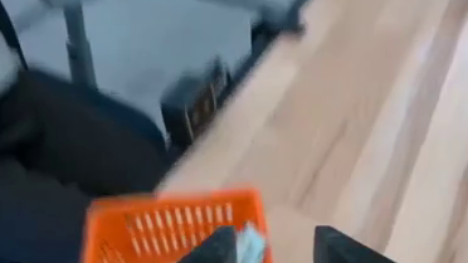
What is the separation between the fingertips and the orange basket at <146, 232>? 191 mm
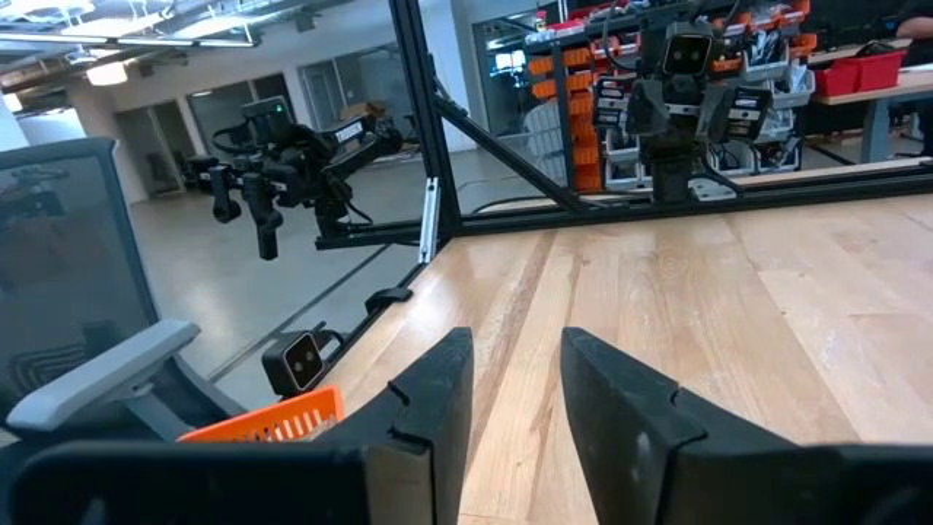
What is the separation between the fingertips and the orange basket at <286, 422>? 273 mm
